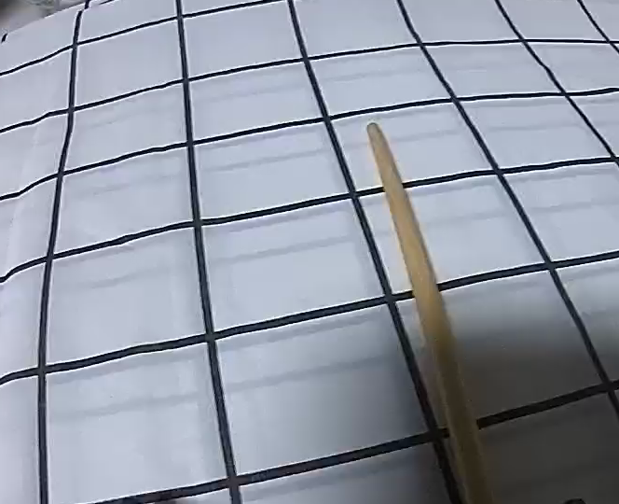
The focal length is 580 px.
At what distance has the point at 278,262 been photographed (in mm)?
158

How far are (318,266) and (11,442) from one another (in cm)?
9.6

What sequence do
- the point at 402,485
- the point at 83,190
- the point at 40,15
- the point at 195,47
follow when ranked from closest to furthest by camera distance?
1. the point at 402,485
2. the point at 83,190
3. the point at 195,47
4. the point at 40,15

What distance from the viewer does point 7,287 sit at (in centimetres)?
16.1

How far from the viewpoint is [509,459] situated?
118 millimetres

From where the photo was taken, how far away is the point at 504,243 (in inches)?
6.21

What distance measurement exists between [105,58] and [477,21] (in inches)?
6.34

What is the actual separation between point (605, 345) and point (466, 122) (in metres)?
0.094

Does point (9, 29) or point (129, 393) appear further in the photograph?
point (9, 29)

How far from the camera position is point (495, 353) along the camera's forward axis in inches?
5.34

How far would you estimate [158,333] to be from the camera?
0.146 metres

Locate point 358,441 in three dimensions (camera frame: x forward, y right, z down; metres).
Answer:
(0.124, 0.011, 0.043)

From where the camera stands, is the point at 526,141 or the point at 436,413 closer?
the point at 436,413

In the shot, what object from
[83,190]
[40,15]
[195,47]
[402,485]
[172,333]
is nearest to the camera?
[402,485]

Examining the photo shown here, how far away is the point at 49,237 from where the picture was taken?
0.563 ft

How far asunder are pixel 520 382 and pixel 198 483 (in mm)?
81

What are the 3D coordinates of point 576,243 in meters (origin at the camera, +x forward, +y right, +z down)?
(0.157, 0.079, -0.005)

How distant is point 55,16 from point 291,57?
12.8cm

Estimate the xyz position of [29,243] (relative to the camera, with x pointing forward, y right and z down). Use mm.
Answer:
(171, -91, -6)

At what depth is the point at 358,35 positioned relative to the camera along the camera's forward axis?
0.750 feet

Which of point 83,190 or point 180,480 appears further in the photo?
point 83,190

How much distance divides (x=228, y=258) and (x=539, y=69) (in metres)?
0.150

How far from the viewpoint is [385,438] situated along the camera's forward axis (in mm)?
124
